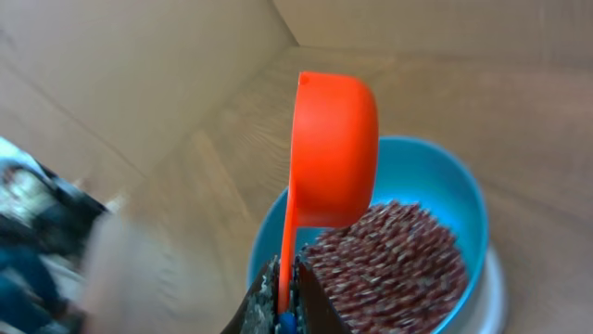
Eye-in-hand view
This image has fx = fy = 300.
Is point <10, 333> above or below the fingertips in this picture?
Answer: Below
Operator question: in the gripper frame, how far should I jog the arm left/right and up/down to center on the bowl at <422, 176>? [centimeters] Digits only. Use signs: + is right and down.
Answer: [9.7, 3.1]
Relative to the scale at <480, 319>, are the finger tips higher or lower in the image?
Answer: Higher
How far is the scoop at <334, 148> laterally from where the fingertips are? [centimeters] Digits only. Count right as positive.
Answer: 1.3
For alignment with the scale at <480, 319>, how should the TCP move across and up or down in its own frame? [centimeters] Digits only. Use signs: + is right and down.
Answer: [11.7, 9.5]
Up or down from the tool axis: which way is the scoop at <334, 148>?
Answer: up
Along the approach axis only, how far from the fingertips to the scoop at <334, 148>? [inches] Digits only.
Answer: 0.7
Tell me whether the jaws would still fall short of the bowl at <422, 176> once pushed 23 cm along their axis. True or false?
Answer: False
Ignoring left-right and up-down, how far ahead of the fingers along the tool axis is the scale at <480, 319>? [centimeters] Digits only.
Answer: 5.9
